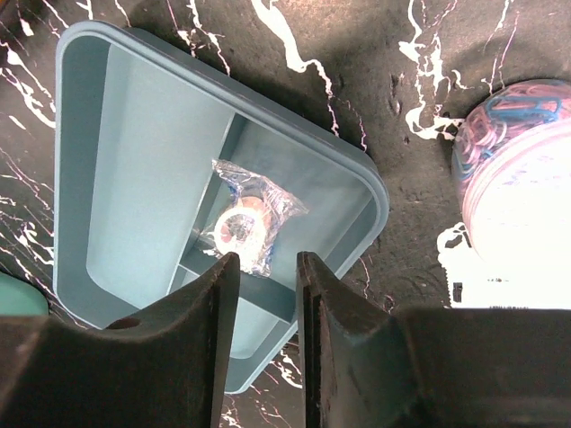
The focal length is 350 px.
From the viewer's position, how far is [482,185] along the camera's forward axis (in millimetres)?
117

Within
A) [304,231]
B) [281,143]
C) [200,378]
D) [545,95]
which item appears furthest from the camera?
[304,231]

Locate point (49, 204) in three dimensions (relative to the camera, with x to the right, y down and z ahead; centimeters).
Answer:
(-16.1, -0.6, 24.0)

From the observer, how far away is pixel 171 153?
0.189 m

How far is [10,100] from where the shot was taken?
19.9 cm

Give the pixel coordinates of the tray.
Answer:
(143, 152)

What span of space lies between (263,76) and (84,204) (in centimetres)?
14.2

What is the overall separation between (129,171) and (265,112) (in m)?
0.106

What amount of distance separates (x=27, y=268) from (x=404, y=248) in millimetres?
297

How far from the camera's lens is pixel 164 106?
0.175m

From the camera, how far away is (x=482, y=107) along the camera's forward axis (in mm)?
139

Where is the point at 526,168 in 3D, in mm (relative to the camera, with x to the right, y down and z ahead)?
(73, -14, 106)

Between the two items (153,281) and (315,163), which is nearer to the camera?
(315,163)

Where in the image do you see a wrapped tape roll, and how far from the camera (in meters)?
(243,225), 0.182 meters

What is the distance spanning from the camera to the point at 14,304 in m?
0.284

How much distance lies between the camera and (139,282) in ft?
0.855

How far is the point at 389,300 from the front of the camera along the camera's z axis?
220 millimetres

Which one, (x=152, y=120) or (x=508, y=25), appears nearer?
(x=508, y=25)

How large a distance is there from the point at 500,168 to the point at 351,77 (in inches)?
2.82
